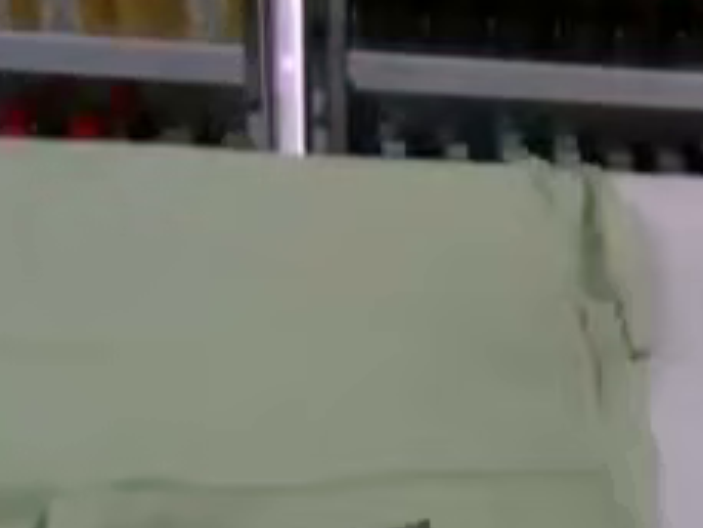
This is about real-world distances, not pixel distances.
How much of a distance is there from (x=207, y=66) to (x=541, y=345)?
78.8 cm

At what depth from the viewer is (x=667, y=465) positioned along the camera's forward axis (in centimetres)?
36.8

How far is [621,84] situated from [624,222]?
0.622 meters

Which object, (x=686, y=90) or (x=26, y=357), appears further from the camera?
(x=686, y=90)

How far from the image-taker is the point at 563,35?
45.35 inches

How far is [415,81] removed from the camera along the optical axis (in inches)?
45.56

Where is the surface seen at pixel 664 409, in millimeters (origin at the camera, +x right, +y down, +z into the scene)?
(127, 60, 400)

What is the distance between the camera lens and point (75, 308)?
1.582 feet

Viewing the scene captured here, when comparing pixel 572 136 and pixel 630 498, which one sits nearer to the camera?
pixel 630 498

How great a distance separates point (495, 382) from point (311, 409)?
0.076m

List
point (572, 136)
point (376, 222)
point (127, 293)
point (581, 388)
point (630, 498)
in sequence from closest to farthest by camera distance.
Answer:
1. point (630, 498)
2. point (581, 388)
3. point (127, 293)
4. point (376, 222)
5. point (572, 136)

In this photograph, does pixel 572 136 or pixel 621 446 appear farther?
pixel 572 136

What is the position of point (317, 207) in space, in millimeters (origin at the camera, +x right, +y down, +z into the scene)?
(-15, -31, 582)

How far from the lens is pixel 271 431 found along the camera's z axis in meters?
0.395

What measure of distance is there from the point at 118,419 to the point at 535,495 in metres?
0.158

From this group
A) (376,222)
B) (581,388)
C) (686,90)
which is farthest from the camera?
(686,90)

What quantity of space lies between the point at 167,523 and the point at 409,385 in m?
0.115

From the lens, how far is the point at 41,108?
133.9 centimetres

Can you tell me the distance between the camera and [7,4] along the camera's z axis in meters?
1.181

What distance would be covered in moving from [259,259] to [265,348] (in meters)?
0.084

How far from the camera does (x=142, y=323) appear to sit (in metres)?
0.468

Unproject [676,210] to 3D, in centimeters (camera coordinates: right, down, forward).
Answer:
(19.4, -3.3, 59.0)

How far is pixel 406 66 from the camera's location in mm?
1145
